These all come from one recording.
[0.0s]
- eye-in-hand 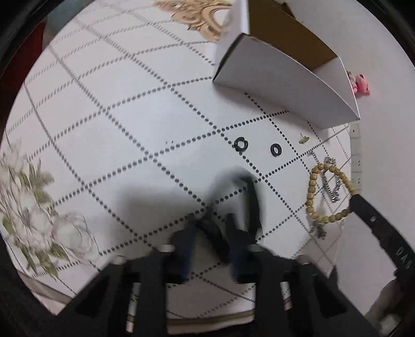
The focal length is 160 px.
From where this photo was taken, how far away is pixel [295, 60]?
7.4 inches
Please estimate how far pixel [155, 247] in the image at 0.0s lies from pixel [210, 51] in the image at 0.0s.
8.2 inches
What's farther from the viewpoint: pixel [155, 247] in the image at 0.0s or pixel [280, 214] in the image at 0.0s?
Pixel [280, 214] in the image at 0.0s
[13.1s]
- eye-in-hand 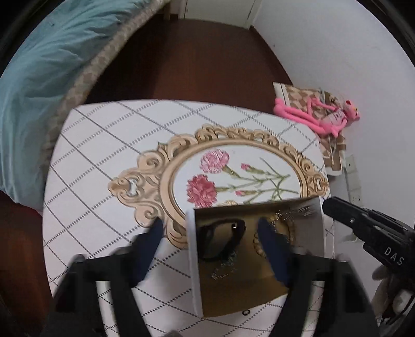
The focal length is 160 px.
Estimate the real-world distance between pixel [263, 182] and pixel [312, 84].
39.7 inches
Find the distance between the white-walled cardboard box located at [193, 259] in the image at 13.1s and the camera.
5.1 inches
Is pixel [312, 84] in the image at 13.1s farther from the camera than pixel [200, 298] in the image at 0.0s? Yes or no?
Yes
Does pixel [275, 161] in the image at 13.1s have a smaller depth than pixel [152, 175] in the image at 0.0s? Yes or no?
No
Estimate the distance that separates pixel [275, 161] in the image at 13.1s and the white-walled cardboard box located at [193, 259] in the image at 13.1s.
8.4 inches
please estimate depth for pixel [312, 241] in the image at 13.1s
7.0 inches
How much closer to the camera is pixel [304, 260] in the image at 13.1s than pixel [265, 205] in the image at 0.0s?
3.4 inches
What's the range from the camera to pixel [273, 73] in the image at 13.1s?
44.3 inches
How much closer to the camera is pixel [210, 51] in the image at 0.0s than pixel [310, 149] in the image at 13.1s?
5.9 inches
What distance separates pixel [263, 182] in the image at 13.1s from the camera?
9.7 inches
